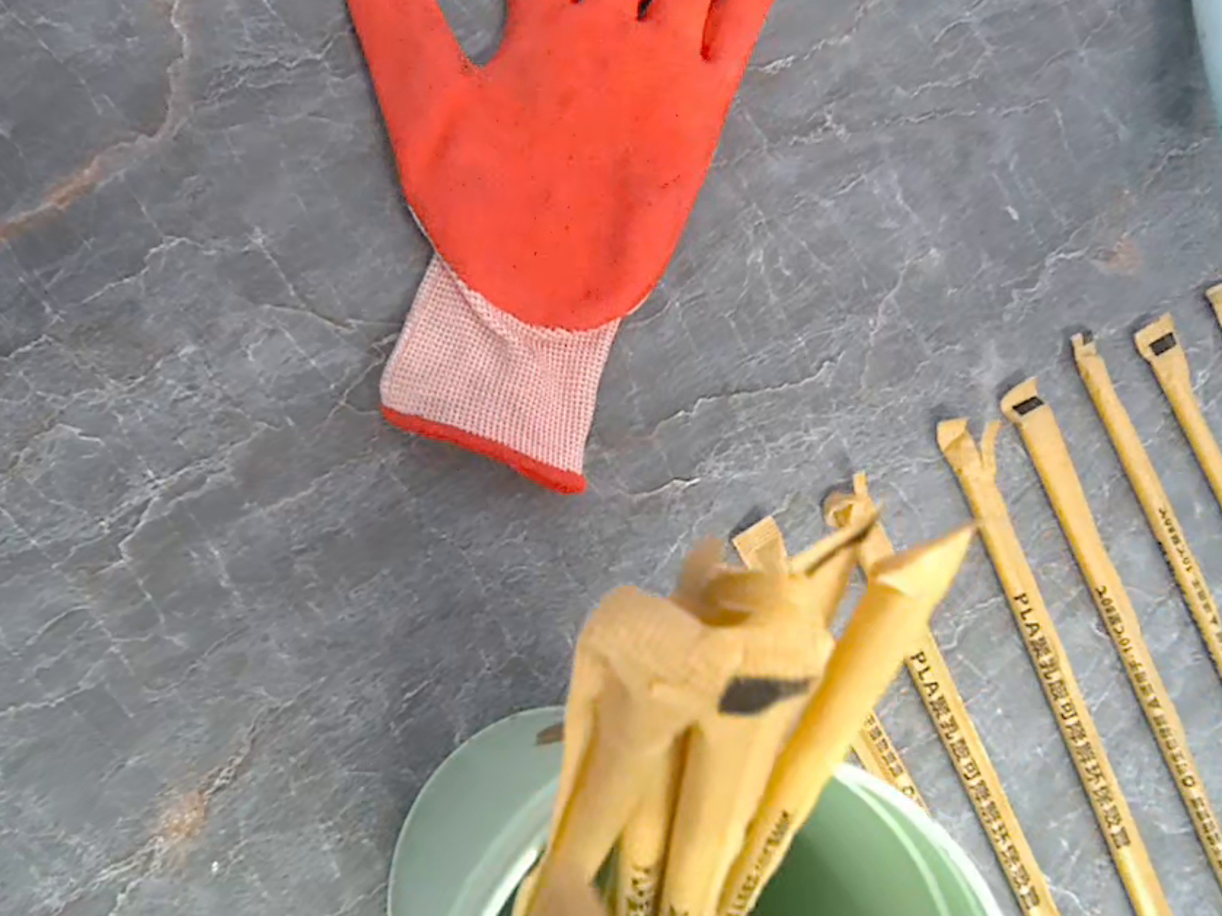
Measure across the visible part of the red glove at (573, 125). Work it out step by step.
Real size ≈ 11.6 cm
Edges: (362, 44), (703, 176)
Apparent size = √((703 - 362)² + (176 - 44)²) = 366 px
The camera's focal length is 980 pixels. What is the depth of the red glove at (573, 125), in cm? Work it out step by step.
Distance from the camera = focal length · real size / apparent size = 980 · 11.6 / 366 = 31.1 cm
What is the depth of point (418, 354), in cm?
30.5
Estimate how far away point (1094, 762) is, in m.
0.343
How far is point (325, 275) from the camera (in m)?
0.310
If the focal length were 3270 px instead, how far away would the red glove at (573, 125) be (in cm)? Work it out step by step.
Distance from the camera = focal length · real size / apparent size = 3270 · 11.6 / 366 = 103.6 cm
